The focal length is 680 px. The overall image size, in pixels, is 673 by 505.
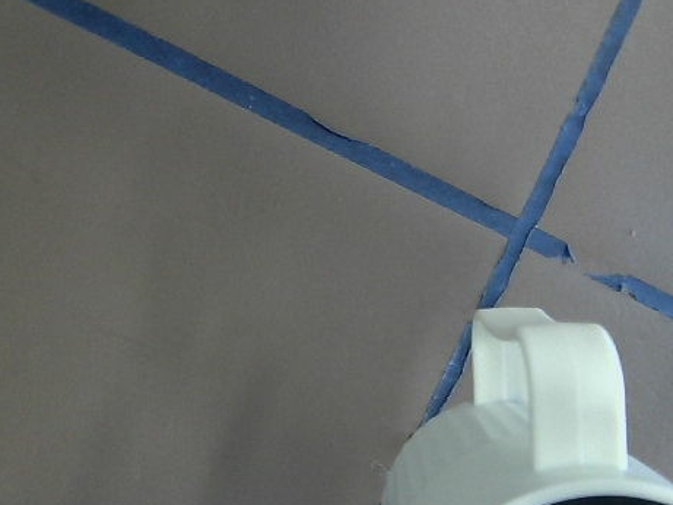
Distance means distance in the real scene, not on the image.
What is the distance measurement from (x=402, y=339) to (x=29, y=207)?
16.7 centimetres

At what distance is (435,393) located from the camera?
0.315 meters

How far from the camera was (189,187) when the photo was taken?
11.25 inches

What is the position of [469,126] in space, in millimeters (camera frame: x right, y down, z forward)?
(59, -56, 302)

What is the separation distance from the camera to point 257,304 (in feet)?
0.972

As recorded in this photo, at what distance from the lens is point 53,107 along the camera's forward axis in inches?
10.77

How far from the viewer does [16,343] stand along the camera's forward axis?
0.926 feet

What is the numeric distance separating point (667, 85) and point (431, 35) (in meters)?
0.116

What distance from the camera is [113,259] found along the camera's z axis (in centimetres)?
28.4

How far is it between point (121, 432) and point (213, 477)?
0.149ft

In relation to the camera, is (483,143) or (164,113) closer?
(164,113)

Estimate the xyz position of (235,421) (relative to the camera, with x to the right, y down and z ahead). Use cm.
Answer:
(-4.5, 7.5, 30.1)

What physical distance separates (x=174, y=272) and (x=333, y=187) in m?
0.077

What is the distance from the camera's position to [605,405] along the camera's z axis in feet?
0.437

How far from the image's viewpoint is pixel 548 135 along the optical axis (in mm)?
309

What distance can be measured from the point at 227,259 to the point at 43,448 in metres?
0.113

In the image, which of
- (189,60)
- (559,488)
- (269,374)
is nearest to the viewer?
(559,488)

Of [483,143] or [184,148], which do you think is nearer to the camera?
[184,148]

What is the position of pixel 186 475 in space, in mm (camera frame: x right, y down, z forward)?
(-67, 99, 300)

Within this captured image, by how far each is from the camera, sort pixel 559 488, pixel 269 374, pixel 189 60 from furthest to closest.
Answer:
pixel 269 374
pixel 189 60
pixel 559 488

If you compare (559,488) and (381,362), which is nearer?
(559,488)

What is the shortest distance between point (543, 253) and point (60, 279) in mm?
213

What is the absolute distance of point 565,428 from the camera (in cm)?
13.3
